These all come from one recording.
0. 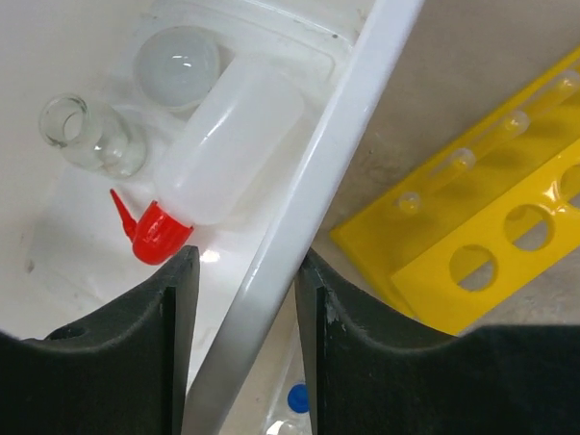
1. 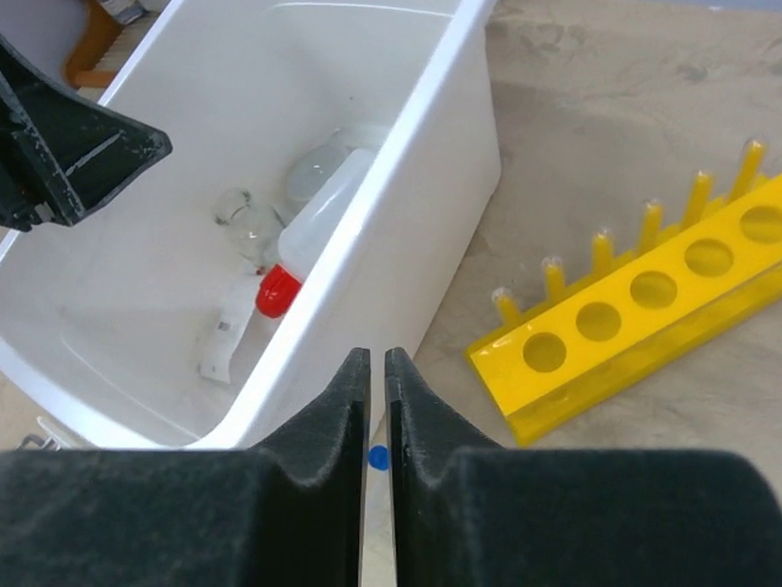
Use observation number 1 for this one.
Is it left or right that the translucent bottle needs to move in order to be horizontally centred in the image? Right.
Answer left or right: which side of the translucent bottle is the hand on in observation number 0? Right.
